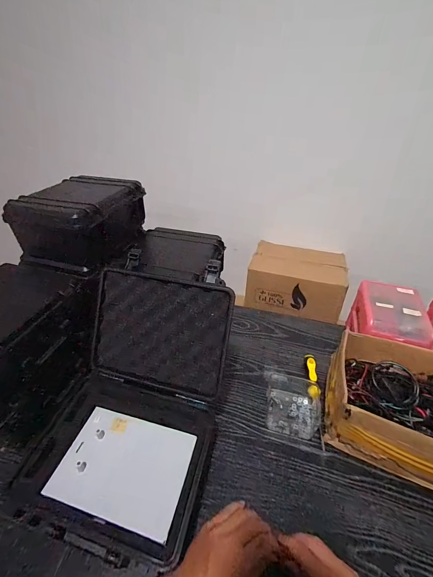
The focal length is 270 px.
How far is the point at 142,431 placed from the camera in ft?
1.792

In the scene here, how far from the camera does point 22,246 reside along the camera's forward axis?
63.4 cm

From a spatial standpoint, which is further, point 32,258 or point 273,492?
point 32,258

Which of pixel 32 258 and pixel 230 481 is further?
pixel 32 258

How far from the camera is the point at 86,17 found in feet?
1.614

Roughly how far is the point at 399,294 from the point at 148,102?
2.582 ft

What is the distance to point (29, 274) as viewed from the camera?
681 mm

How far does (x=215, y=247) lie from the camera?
2.234 ft

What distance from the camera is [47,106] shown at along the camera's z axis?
18.37 inches

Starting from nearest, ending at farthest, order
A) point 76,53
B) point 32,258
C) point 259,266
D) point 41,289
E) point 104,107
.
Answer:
point 76,53 < point 104,107 < point 32,258 < point 41,289 < point 259,266

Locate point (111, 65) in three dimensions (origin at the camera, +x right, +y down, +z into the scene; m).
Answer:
(-0.227, -0.481, 0.556)

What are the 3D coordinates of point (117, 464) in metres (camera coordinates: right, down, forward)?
(-0.183, 0.321, 0.509)

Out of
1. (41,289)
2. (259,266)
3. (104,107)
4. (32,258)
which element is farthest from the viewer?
(259,266)

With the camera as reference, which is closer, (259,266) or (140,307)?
(140,307)

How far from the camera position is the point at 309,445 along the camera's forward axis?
1.855 feet

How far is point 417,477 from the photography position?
1.663 feet

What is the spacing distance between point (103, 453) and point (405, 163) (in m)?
1.326

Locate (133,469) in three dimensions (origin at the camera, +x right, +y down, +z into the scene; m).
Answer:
(-0.157, 0.338, 0.523)

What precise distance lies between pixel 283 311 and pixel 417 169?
0.724 m

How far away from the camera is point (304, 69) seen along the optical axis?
74.9 cm

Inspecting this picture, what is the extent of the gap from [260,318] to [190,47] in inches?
29.38

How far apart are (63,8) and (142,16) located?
0.635 feet

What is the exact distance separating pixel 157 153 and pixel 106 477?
2.427 feet
